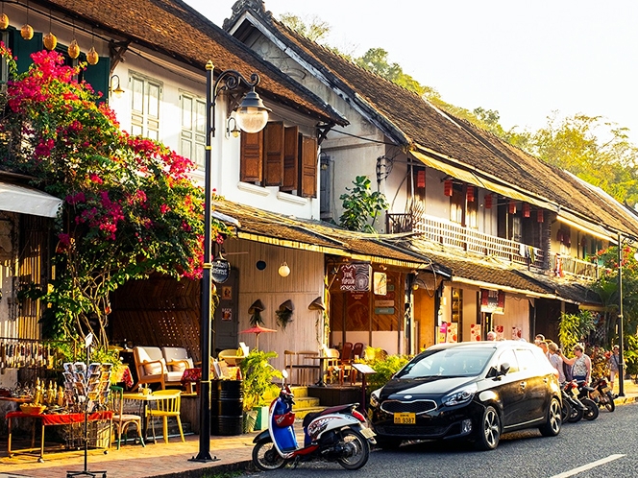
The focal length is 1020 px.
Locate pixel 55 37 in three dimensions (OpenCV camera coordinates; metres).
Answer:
(-3.72, -2.84, 14.48)

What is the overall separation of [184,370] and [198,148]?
4.64 m

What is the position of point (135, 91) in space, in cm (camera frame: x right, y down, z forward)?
(-305, -246, 1709)

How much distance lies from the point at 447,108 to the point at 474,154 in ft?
87.1

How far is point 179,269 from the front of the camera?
1504 cm

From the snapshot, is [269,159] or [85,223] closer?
[85,223]

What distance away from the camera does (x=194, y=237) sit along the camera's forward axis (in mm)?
14565

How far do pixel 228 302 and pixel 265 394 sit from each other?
4638 millimetres

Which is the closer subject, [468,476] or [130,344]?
[468,476]

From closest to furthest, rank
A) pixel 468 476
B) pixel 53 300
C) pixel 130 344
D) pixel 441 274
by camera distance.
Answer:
pixel 468 476 < pixel 53 300 < pixel 130 344 < pixel 441 274

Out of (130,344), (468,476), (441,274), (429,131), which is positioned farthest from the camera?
(429,131)

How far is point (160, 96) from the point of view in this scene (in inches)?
698

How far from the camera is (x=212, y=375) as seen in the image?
50.5ft

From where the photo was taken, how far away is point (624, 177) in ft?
243

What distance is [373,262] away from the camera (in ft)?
65.8

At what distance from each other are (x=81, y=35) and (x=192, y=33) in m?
5.00

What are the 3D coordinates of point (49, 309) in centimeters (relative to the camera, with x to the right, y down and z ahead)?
(-363, 95, 1386)

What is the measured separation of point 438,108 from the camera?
35.7 meters

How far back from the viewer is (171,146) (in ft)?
58.7

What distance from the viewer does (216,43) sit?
21.9 m

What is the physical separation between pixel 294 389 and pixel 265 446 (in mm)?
4701

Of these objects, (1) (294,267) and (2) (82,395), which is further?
(1) (294,267)

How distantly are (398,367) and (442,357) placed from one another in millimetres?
3417
